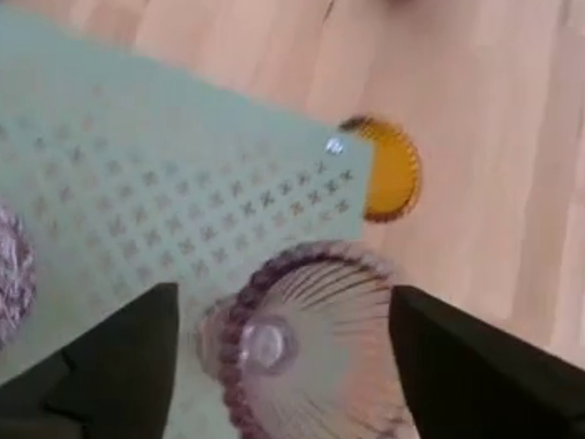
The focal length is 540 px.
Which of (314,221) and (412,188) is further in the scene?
(412,188)

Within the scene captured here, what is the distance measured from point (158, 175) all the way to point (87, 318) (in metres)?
0.07

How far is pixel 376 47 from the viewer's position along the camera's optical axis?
0.47 metres

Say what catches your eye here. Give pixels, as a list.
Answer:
- ribbed pink-purple glass cup (304, 368)

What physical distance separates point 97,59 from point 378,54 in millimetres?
295

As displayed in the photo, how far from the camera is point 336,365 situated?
0.17 meters

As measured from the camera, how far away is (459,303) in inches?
18.36

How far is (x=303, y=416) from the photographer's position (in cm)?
15.6

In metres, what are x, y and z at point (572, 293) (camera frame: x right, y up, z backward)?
(0.256, -0.068, -0.522)

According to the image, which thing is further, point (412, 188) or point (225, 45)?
point (225, 45)

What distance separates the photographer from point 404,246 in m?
0.45

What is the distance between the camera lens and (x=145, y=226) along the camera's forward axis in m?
0.23

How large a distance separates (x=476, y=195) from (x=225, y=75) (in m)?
0.24

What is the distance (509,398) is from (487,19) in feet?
1.75

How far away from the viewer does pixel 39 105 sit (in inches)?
8.56

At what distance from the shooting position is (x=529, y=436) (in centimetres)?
6.7

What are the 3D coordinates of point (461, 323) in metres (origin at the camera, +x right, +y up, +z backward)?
(0.026, -0.016, -0.088)

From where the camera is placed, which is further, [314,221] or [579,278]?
[579,278]
